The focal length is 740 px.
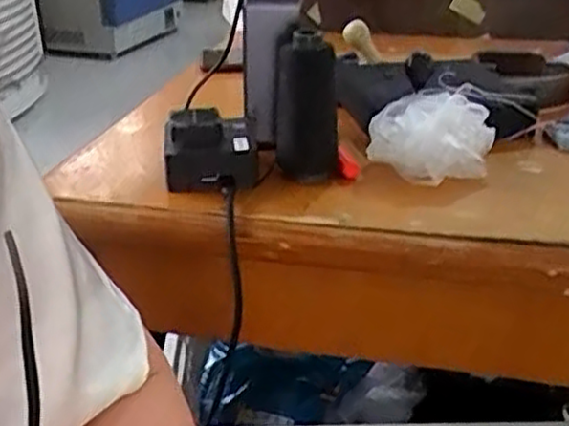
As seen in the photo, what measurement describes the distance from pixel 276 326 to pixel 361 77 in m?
0.302

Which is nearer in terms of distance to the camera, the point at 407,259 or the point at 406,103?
the point at 407,259

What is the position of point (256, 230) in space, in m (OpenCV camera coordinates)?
(-0.019, 0.012, 0.516)

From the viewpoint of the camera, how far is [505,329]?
50.1cm

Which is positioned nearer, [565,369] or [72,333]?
[72,333]

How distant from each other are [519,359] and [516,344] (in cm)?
1.7

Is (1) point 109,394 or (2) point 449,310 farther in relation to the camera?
(2) point 449,310

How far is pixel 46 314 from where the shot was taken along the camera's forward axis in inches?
10.91

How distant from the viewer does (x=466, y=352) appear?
1.742 feet

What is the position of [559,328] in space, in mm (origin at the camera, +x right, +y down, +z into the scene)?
(181, 76, 489)

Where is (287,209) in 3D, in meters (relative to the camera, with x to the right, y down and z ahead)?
(0.002, -0.002, 0.541)

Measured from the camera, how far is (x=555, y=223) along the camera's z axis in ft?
1.667

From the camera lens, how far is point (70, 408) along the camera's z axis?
29.0 cm

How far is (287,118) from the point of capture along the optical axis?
22.81 inches

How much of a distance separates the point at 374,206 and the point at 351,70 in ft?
0.847

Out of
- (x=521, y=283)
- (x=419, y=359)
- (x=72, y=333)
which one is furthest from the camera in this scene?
(x=419, y=359)

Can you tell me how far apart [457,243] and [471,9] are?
2.475 ft

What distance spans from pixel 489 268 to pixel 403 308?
70mm

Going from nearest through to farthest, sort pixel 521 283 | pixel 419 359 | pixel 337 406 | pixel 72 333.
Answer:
1. pixel 72 333
2. pixel 521 283
3. pixel 419 359
4. pixel 337 406

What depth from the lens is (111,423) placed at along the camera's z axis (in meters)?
0.314

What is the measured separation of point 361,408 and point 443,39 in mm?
527

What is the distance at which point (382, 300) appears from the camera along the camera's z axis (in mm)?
520

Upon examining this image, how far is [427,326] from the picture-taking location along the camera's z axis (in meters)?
0.526
